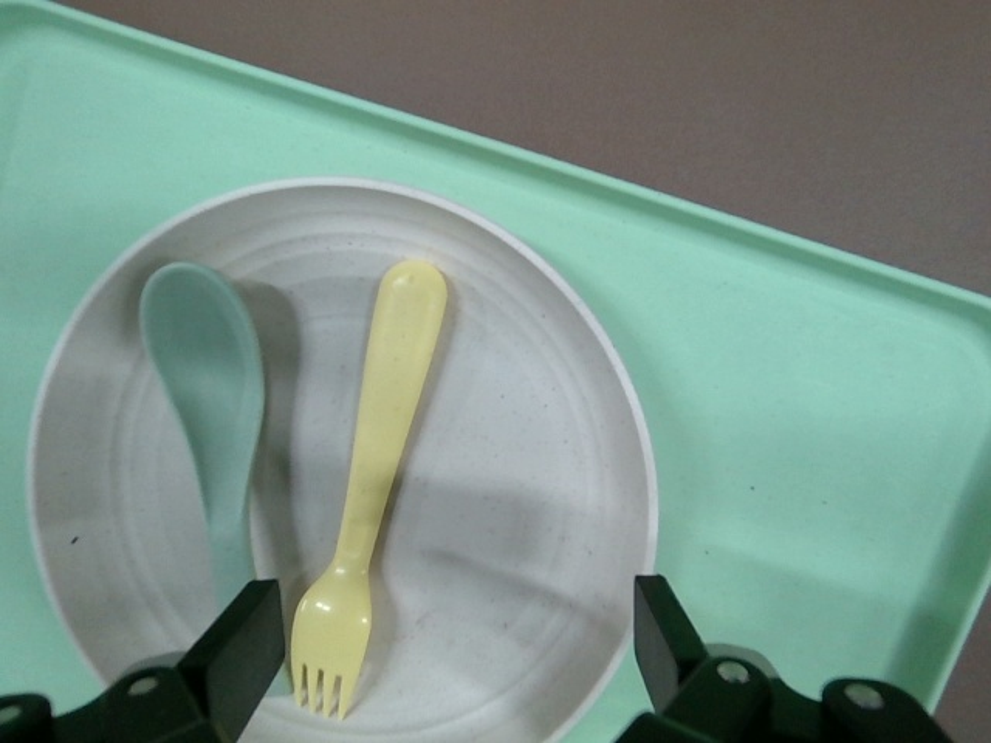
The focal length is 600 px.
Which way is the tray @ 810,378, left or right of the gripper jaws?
right

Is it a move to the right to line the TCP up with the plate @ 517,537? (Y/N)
Y

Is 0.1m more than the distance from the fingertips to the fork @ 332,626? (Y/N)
Y

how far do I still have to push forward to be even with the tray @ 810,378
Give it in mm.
27mm

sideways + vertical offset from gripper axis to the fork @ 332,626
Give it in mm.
44mm to the left and 26mm down

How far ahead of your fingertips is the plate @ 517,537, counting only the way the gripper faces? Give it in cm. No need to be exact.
3cm

